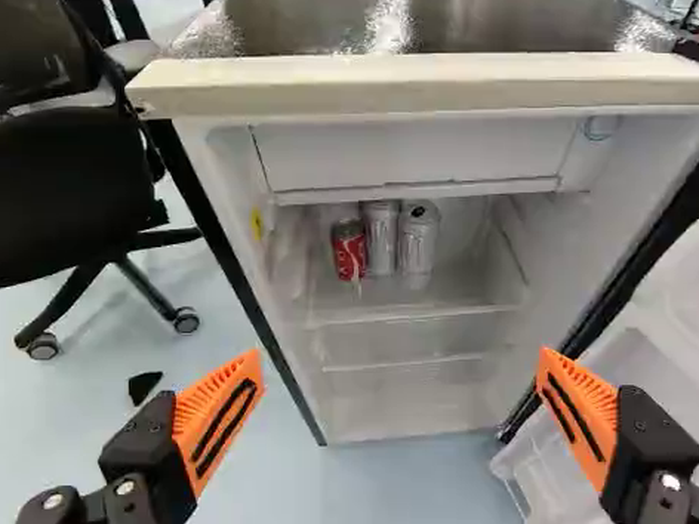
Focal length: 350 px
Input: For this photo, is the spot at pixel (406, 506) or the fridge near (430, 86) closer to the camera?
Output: the fridge near (430, 86)
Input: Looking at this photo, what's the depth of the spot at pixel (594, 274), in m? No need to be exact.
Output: 0.41 meters
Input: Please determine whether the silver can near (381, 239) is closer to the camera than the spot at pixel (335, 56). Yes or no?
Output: no
